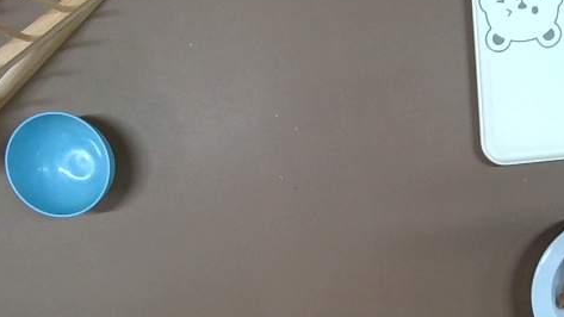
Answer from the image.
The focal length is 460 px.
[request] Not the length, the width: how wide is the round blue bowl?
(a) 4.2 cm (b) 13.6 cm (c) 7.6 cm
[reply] b
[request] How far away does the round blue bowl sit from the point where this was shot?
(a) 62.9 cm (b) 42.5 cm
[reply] a
